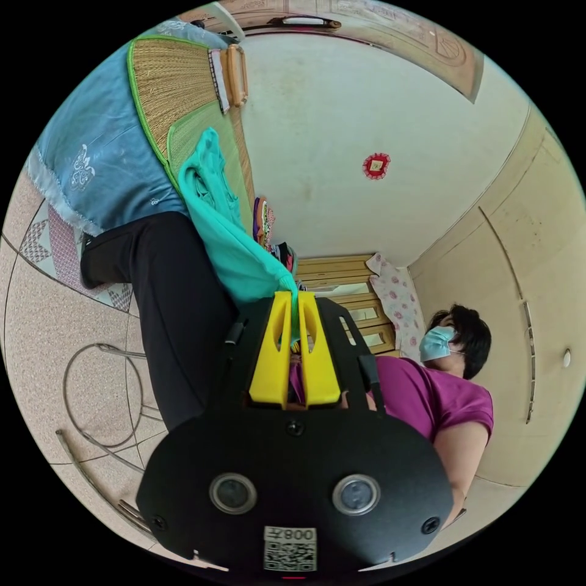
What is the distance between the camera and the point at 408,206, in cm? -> I'd estimate 174.0cm.
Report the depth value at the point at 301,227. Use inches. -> It's 82.6in away.
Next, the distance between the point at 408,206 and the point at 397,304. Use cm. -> Roughly 142.9cm.
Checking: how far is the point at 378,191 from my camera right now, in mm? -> I'd say 1580mm.
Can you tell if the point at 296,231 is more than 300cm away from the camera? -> no
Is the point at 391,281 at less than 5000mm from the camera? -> yes
